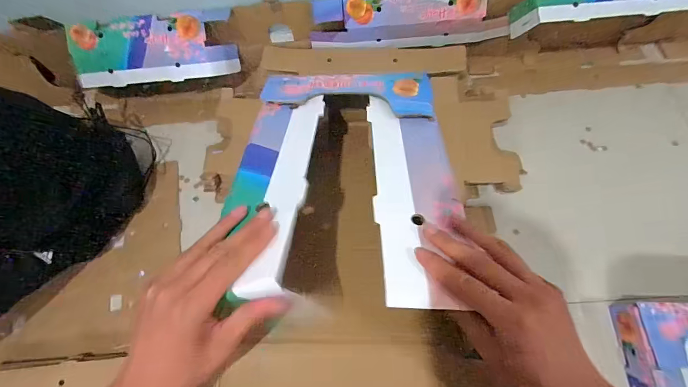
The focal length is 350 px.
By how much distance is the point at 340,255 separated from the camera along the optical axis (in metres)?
0.421

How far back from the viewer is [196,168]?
41.55 inches

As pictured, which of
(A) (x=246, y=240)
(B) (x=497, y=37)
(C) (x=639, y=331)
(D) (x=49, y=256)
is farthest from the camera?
(B) (x=497, y=37)

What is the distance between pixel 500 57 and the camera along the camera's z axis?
3.367 ft

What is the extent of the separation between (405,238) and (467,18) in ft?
2.829

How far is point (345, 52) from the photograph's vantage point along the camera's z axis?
3.356ft

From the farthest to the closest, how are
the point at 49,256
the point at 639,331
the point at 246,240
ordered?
the point at 49,256 > the point at 639,331 > the point at 246,240

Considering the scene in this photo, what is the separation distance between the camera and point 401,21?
0.949 m

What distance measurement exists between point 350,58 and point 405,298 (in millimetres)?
892

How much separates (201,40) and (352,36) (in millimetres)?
424

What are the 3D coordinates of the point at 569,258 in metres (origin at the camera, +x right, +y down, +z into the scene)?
(0.545, 0.157, 0.835)

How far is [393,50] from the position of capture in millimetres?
1000

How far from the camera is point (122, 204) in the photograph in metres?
1.002

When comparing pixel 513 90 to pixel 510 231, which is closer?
pixel 510 231

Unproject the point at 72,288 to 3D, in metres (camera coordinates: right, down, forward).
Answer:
(-0.740, 0.259, 0.942)

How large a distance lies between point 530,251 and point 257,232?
32.13 inches

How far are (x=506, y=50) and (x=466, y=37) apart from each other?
0.130 meters

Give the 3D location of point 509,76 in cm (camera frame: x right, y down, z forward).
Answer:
(50.7, -36.0, 106.0)

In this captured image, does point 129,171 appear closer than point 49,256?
No

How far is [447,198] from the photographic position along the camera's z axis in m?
0.370

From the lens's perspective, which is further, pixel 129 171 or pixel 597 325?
pixel 129 171

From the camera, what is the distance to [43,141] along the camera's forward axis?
0.872 metres
